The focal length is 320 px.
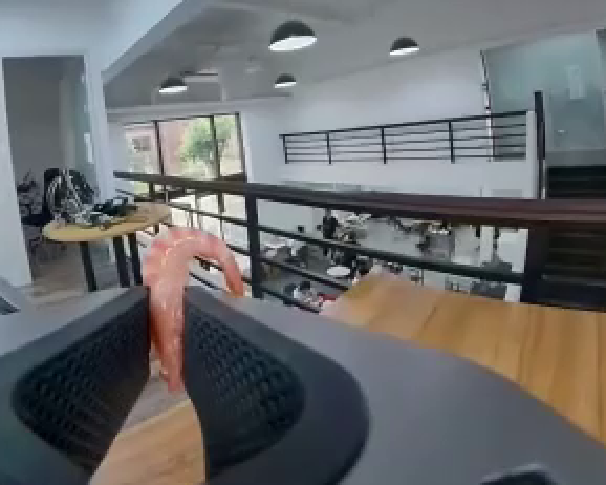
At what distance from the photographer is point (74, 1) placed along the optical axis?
154.8 cm

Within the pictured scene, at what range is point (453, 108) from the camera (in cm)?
404.6

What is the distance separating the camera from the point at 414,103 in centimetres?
431.6

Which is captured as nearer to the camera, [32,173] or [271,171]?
[32,173]

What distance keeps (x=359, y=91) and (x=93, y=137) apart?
3.931 metres

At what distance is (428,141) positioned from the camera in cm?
443.2

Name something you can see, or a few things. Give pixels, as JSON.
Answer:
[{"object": "pink shrimp", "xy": [177, 273]}, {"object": "table", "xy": [546, 364]}, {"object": "dark railing", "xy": [443, 221]}]

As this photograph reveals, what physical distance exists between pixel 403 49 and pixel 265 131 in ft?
8.807

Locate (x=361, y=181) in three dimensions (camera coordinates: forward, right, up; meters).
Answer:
(5.270, 0.945, 0.919)

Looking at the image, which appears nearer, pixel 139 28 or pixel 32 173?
pixel 139 28

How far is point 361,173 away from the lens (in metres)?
5.206

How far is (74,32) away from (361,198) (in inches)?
96.63

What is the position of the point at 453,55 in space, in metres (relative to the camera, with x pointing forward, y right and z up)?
(3.737, 2.064, 2.123)

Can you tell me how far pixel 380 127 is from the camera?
4717 mm

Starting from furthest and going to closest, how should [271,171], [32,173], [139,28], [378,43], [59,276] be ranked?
[271,171], [378,43], [32,173], [59,276], [139,28]

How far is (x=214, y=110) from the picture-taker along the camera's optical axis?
4.681 meters

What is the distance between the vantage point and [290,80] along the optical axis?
4.784 metres

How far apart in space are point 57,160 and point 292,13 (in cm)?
353.3
